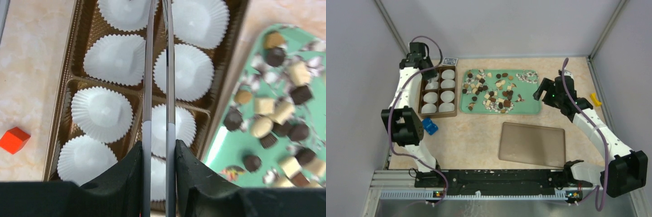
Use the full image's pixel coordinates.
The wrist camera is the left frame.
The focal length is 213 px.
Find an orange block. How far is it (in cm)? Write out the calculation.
Location: (13, 140)
Opposite edges: (6, 150), (21, 129)
Size in the image = √((21 - 6)² + (150 - 129)²) = 26 px
Actual size ≈ 3.4 cm
Distance from the camera = focal length · actual size / size in the image = 213 · 3.4 / 26 = 27.9 cm
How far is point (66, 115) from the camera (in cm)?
28.1
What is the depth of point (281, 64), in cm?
31.3
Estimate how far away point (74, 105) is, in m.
0.29
